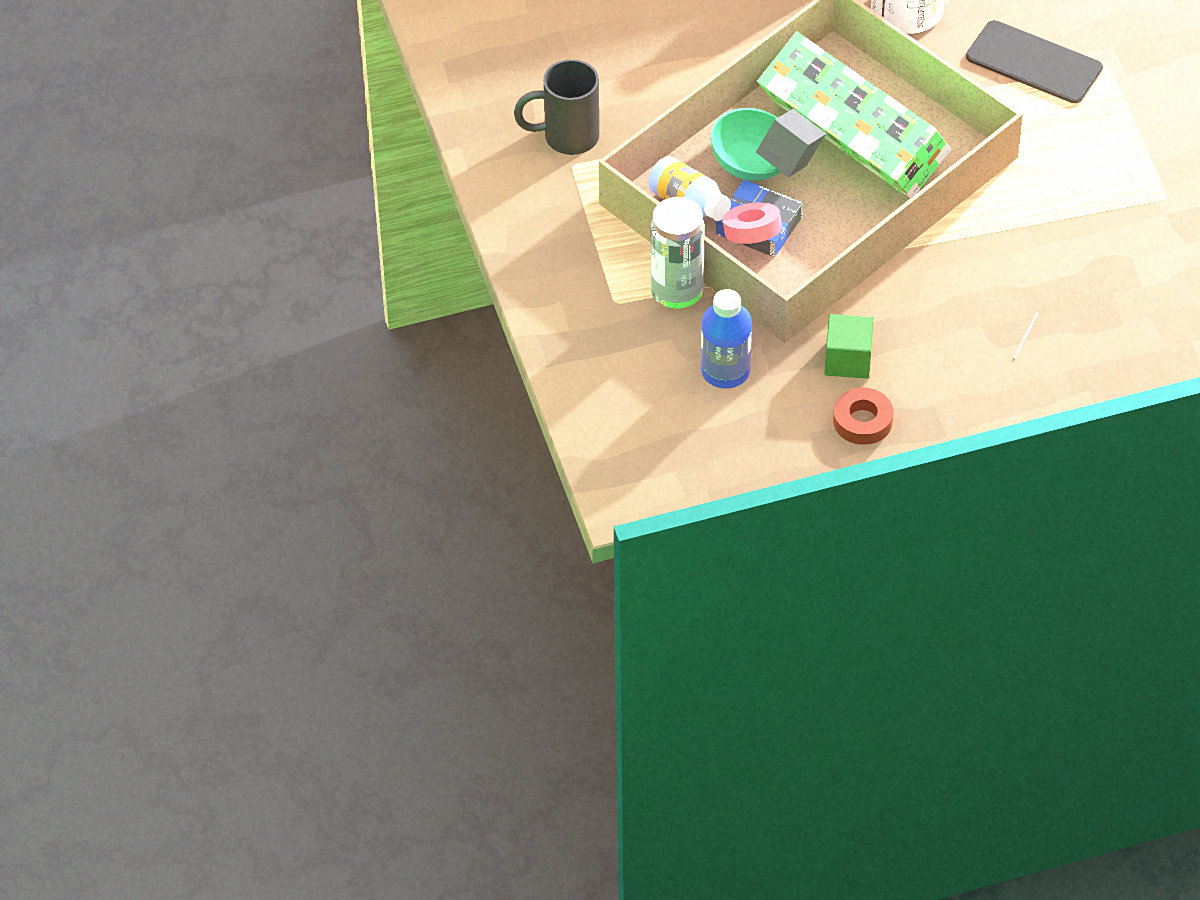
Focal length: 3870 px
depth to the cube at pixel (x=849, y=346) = 4.34 metres
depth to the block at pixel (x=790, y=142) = 4.46 metres
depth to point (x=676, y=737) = 4.33 metres
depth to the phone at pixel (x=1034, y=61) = 4.66 metres
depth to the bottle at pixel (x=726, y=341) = 4.30 metres
